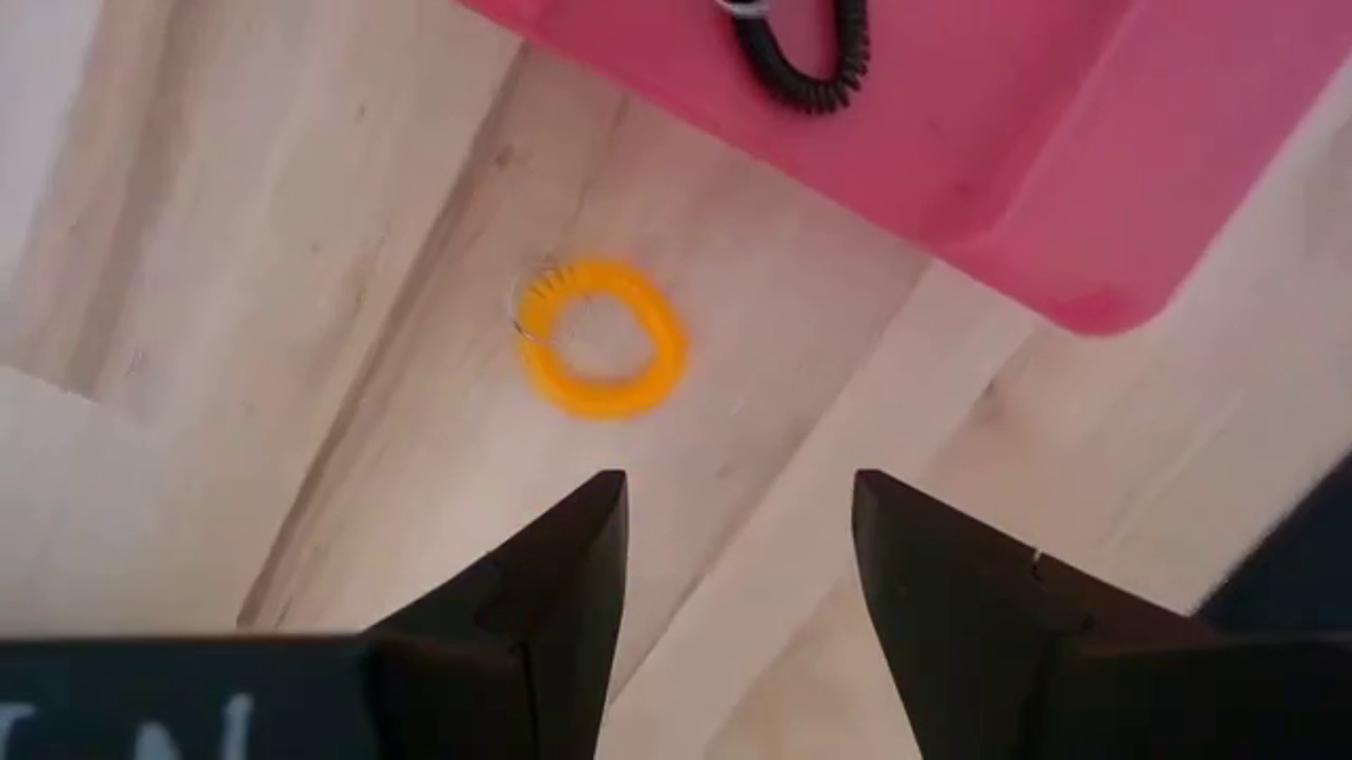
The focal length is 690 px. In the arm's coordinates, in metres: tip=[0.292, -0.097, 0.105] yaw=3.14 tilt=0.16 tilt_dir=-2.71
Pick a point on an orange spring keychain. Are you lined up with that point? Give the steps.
Orange spring keychain: at (594, 397)
Where the gripper would land: (664, 348)
Gap right in the image ≈ -0.023 m
Gap up in the image ≈ -0.017 m
Image right, in the arm's axes = (cos(yaw), sin(yaw)) = (cos(3.14), sin(3.14)) = (-1.000, 0.002)
Image up, in the arm's axes = (-sin(yaw), cos(yaw)) = (-0.002, -1.000)
Move = gap right · image right + gap up · image up = -0.023 · (-1.000, 0.002) + (-0.017) · (-0.002, -1.000) = (0.023, 0.017) m
Target = tip + move = (0.292, -0.097) + (0.023, 0.017) = (0.315, -0.080) m
Distance to move = √(0.023² + 0.017²) = 0.029 m
Lined up (within 0.02 m)? 0.029 ≥ 0.02, so no
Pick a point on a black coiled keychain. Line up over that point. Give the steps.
Black coiled keychain: at (818, 96)
Where the gripper would land: (664, 348)
Gap right in the image ≈ 0.044 m
Gap up in the image ≈ 0.073 m
Image right, in the arm's axes = (cos(yaw), sin(yaw)) = (cos(3.14), sin(3.14)) = (-1.000, 0.002)
Image up, in the arm's axes = (-sin(yaw), cos(yaw)) = (-0.002, -1.000)
Move = gap right · image right + gap up · image up = 0.044 · (-1.000, 0.002) + 0.073 · (-0.002, -1.000) = (-0.044, -0.073) m
Target = tip + move = (0.292, -0.097) + (-0.044, -0.073) = (0.248, -0.170) m
Distance to move = √((-0.044)² + (-0.073)²) = 0.085 m
Lined up before the move (within 0.02 m)? 0.085 ≥ 0.02, so no
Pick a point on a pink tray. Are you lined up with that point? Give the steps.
Pink tray: at (1053, 140)
Where the gripper would land: (664, 348)
Gap right in the image ≈ 0.121 m
Gap up in the image ≈ 0.062 m
Image right, in the arm's axes = (cos(yaw), sin(yaw)) = (cos(3.14), sin(3.14)) = (-1.000, 0.002)
Image up, in the arm's axes = (-sin(yaw), cos(yaw)) = (-0.002, -1.000)
Move = gap right · image right + gap up · image up = 0.121 · (-1.000, 0.002) + 0.062 · (-0.002, -1.000) = (-0.121, -0.062) m
Target = tip + move = (0.292, -0.097) + (-0.121, -0.062) = (0.171, -0.159) m
Distance to move = √((-0.121)² + (-0.062)²) = 0.136 m
Lined up (within 0.02 m)? 0.136 ≥ 0.02, so no
